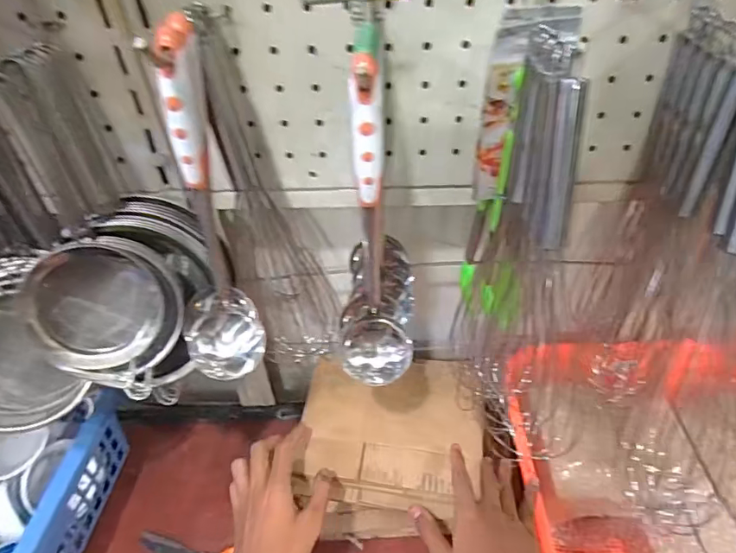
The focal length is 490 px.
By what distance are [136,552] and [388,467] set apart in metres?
0.341

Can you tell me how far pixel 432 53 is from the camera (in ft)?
1.264

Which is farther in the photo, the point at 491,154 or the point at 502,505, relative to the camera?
the point at 502,505

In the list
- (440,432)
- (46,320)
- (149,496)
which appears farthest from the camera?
(149,496)

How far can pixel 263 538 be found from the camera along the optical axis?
41.5 centimetres

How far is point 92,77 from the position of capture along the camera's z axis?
15.73 inches

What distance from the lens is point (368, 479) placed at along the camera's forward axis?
0.519 metres

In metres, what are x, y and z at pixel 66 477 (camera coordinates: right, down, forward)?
(-0.326, 0.218, 0.531)

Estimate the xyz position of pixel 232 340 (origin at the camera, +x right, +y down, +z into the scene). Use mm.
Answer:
(-113, 53, 410)

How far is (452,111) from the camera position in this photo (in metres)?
0.418

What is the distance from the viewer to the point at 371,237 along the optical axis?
372 mm

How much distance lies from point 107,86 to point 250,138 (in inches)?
4.79

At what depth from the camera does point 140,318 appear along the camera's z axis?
399mm

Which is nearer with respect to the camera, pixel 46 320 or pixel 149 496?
pixel 46 320

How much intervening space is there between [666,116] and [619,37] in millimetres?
76

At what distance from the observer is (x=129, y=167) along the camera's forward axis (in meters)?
0.453

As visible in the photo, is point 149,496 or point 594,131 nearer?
point 594,131

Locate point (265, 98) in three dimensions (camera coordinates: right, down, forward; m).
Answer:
(-0.086, -0.149, 0.412)

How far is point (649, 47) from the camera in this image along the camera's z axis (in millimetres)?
381

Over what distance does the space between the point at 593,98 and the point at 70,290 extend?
461 mm

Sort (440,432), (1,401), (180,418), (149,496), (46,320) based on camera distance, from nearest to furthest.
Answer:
(46,320)
(1,401)
(440,432)
(149,496)
(180,418)

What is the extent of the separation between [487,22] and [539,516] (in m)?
0.443

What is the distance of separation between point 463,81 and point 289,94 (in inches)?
5.66
